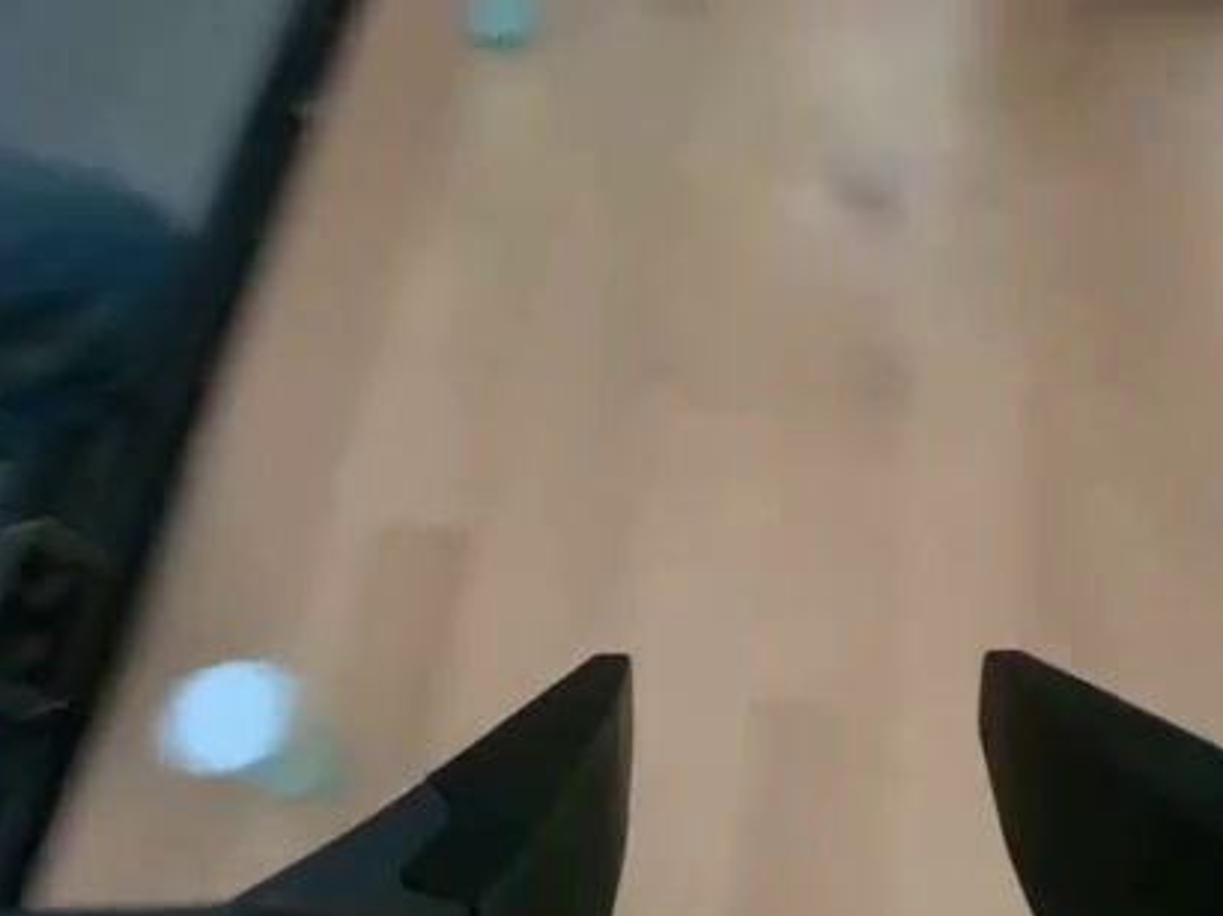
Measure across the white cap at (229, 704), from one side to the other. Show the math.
Real size: about 2.6 cm
Edge pixels: (229, 663), (229, 774)
Apparent size = 774 - 663 = 111 px
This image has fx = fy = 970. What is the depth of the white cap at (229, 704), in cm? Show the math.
Depth = focal length * real size / apparent size = 970 * 2.6 / 111 = 22.7 cm
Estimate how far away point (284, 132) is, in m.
0.375
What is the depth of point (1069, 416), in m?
0.366
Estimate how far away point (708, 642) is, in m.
0.314
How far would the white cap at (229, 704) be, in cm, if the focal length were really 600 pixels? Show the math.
Depth = focal length * real size / apparent size = 600 * 2.6 / 111 = 14.1 cm
